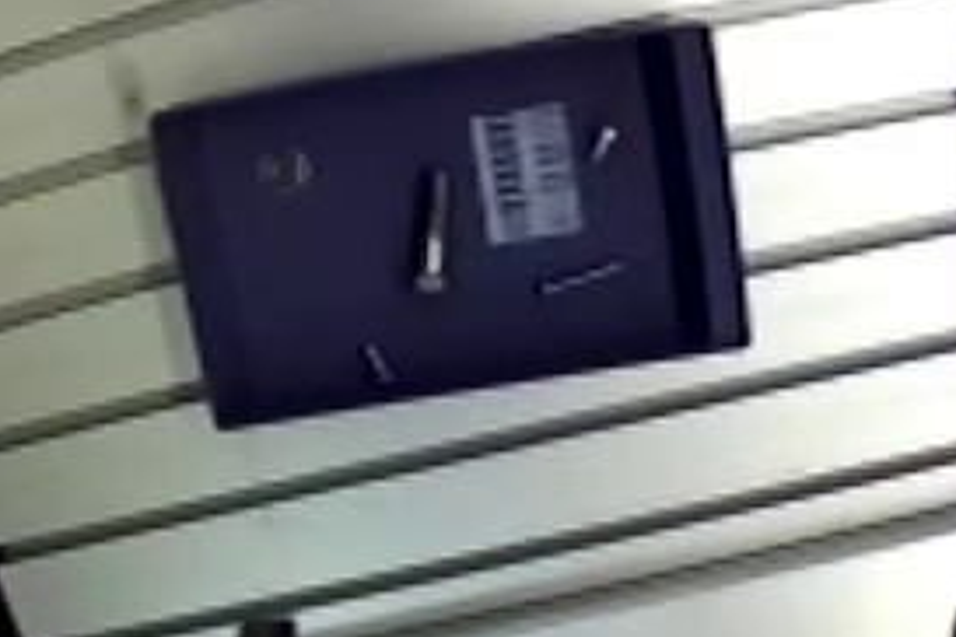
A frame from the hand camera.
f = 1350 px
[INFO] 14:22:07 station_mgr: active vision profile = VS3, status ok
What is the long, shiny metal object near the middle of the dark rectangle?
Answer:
It looks like a metal bolt or screw.
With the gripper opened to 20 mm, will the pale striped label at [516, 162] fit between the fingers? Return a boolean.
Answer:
False
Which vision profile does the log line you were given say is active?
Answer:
VS3
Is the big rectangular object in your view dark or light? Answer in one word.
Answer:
Dark
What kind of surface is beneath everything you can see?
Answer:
A pale surface with parallel grooves
